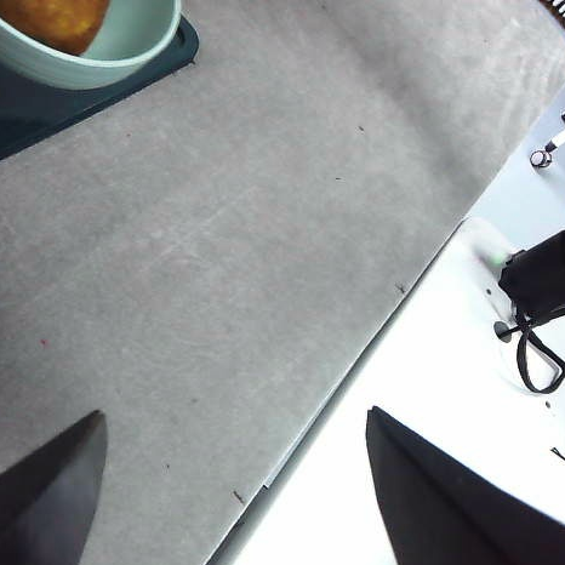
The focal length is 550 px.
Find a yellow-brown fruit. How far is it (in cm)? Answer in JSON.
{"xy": [53, 18], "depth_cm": 30.4}
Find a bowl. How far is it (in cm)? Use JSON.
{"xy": [84, 74], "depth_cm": 29.0}
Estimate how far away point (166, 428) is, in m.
0.315
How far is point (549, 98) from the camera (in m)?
0.707
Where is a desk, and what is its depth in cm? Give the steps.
Location: (206, 243)
Edges: (30, 148), (333, 389)
Span in pixels = √((333 - 30)² + (389 - 148)²) = 387 px
True span ≈ 25.2 cm
Distance = focal length × true span / span in pixels = 550 × 25.2 / 387 = 35.8 cm
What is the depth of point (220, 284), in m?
0.370
